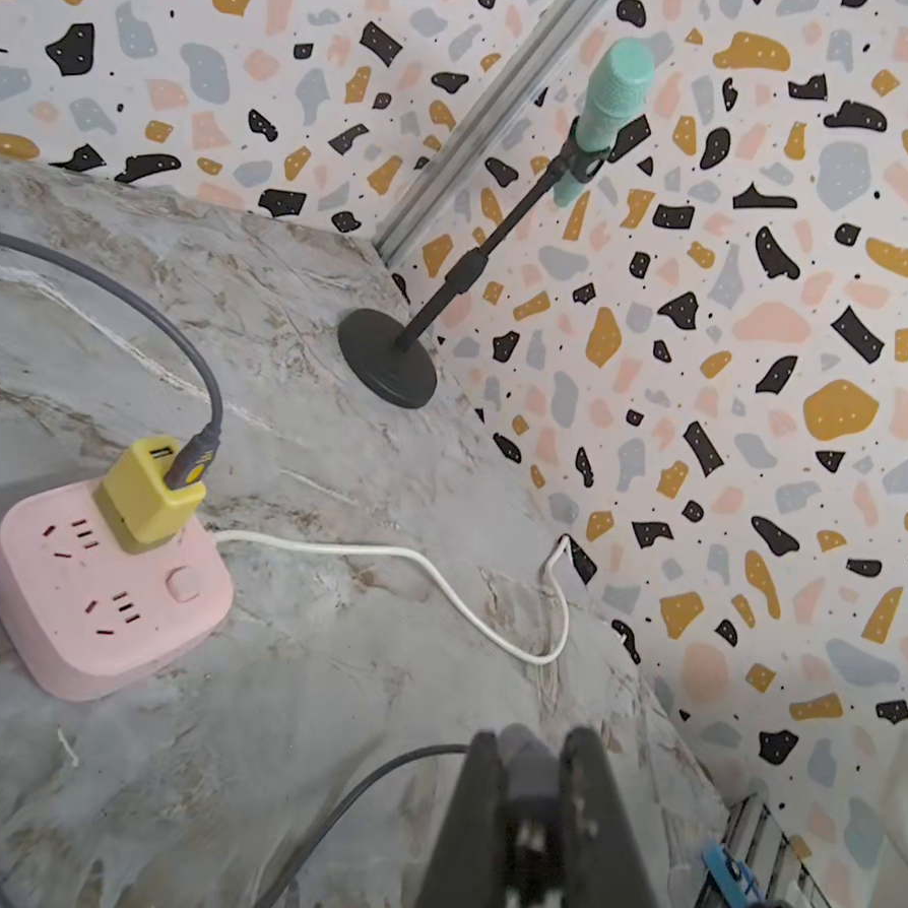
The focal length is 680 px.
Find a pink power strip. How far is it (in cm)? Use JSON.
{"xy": [101, 611], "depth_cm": 32.8}
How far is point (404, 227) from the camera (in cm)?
86.4
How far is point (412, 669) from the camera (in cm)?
48.0
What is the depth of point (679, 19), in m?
0.719
